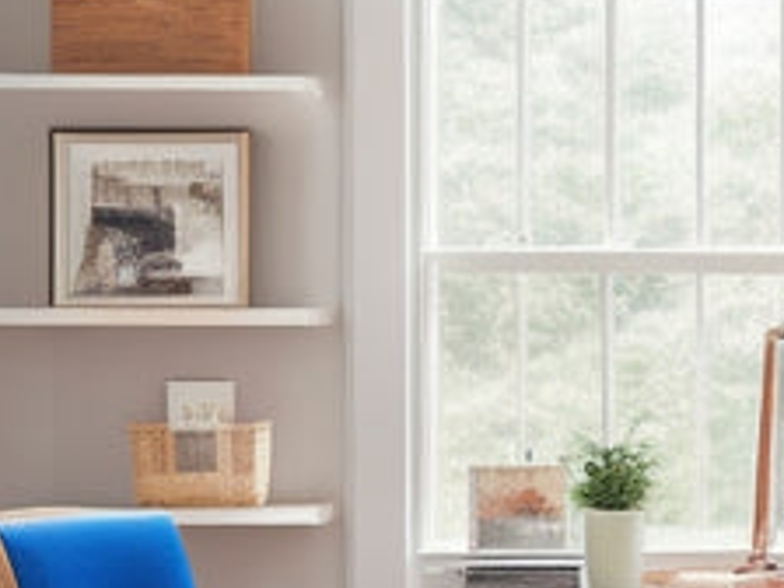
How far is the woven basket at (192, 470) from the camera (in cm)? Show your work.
Edges: (131, 466), (271, 465)
Physical size ≈ 25.4 cm
Size in the image = √((271 − 131)² + (466 − 465)²) = 140 px
Focal length ≈ 2540 px
Depth = focal length × physical size ÷ size in the image = 2540 × 25.4 ÷ 140 = 460.8 cm
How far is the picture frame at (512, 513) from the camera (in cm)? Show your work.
Edges: (468, 506), (568, 506)
Physical size ≈ 17.5 cm
Size in the image = 568 − 468 = 100 px
Depth = focal length × physical size ÷ size in the image = 2540 × 17.5 ÷ 100 = 444.5 cm
